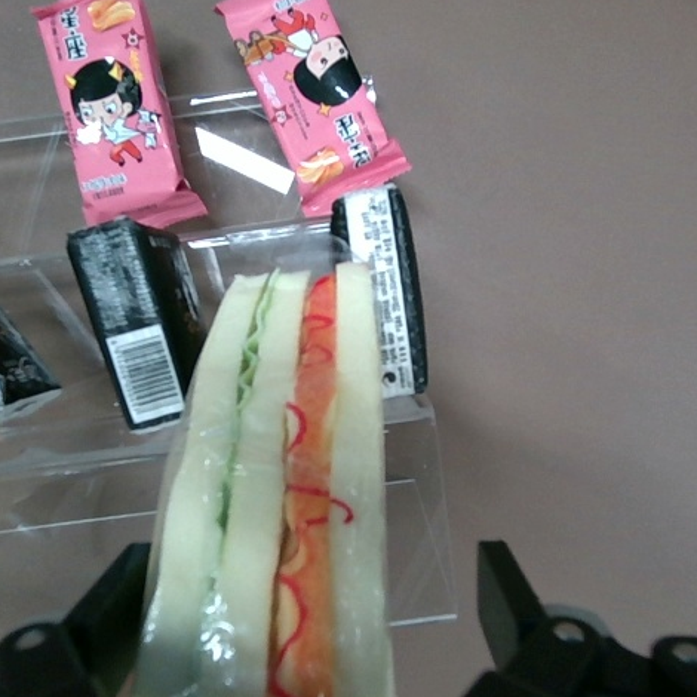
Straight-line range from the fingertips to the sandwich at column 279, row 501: 2.9 centimetres.
